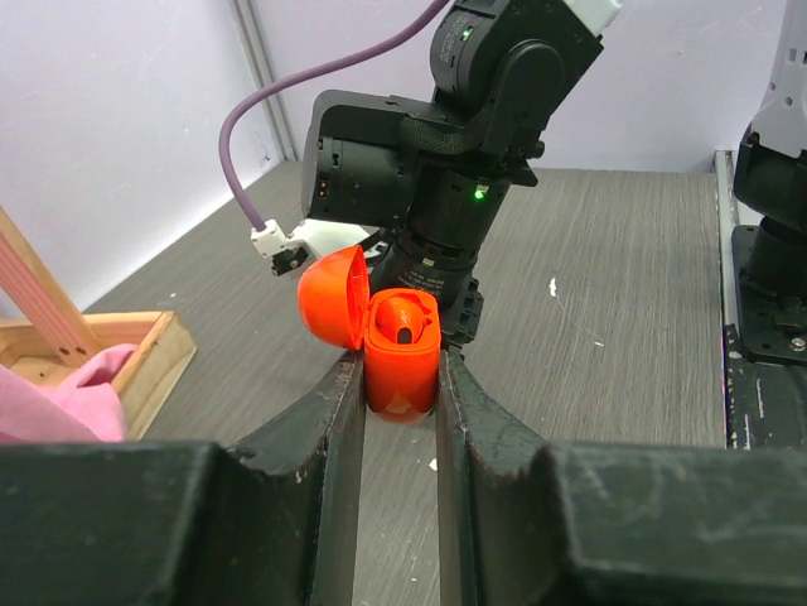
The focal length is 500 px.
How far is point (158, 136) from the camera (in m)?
0.72
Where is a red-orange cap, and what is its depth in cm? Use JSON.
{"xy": [334, 287], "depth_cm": 12.6}
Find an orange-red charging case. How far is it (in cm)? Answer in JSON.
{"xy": [396, 325], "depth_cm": 13.3}
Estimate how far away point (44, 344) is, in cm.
53.1
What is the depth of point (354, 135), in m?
0.25
